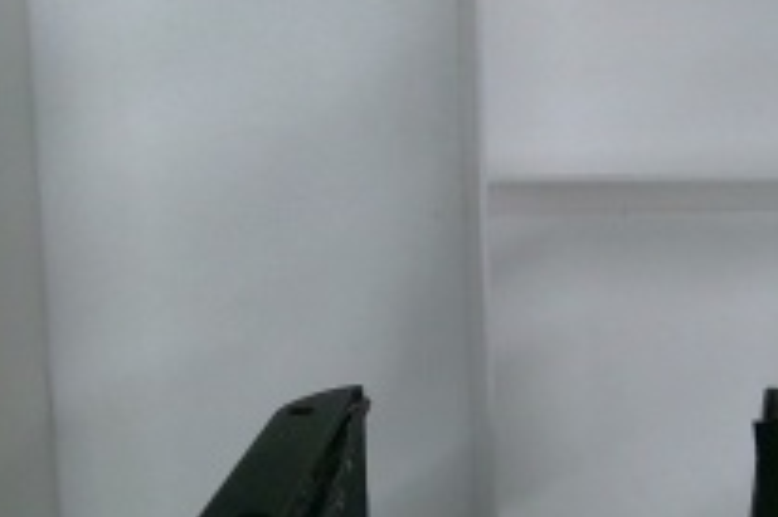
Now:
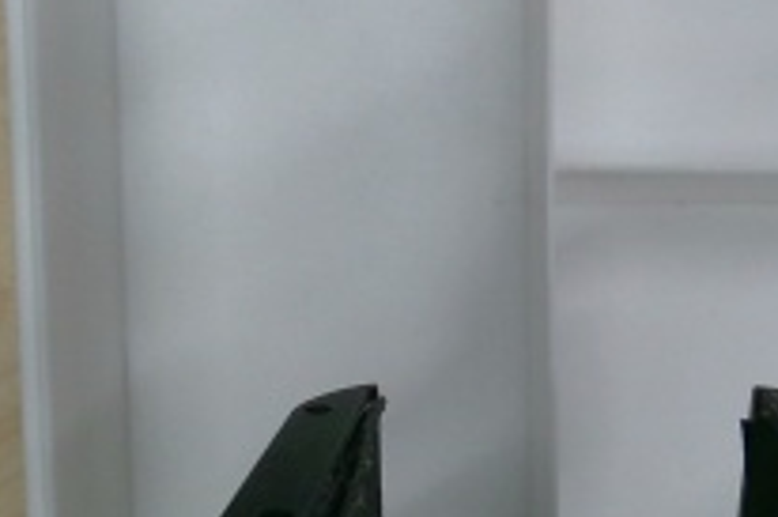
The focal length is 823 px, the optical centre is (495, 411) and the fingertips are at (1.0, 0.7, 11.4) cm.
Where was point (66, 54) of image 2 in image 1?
out of view
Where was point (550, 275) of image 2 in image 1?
[486, 287]
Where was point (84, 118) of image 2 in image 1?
out of view
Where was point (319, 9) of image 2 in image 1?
[245, 13]
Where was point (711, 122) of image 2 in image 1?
[654, 128]
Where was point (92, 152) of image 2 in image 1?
[4, 166]
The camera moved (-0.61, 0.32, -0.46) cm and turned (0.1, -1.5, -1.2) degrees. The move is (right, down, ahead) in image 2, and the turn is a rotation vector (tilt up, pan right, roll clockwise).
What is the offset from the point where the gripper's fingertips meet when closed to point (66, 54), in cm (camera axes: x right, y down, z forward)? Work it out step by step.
Same point in image 1: out of view, so can't triangulate
Depth ≈ 12.5 cm
Right of the camera = (x - centre x) × depth / focal length = (66 - 495) × 12.5 / 823 = -6.5 cm
Down from the camera = (y - centre y) × depth / focal length = (54 - 411) × 12.5 / 823 = -5.4 cm
Offset = (right, down, depth) - fingertips = (-6.5, -5.4, 12.5) - (1.0, 0.7, 11.4) = (-7.5, -6.1, 1.1) cm
Is that point where the fingertips would close? no
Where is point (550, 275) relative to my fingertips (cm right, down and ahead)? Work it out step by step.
Same point in image 1: (486, 287)
Lens distortion: small
With the camera's turn undone = (486, 287) rotated by (-0.1, 1.5, 1.2) degrees = (510, 289)
Disparity in x = 510 - 550 = -40 px
Pixels from centre = 510 - 495 = 15 px
Depth = (focal length × move right - pixels from centre × move ahead) / disparity = (823 × (-0.61) - 15 × (-0.46)) / (-40) = (-502.03 - (-6.9)) / (-40) = -495.13 / (-40) = 12.4 cm
Right of the camera = (x - centre x) × depth / focal length = (550 - 495) × 12.4 / 823 = 0.8 cm
Down from the camera = (y - centre y) × depth / focal length = (275 - 411) × 12.4 / 823 = -2.0 cm
Offset = (right, down, depth) - fingertips = (0.8, -2.0, 12.4) - (1.0, 0.7, 11.4) = (-0.2, -2.7, 1.0) cm
Is that point where the fingertips would close? no
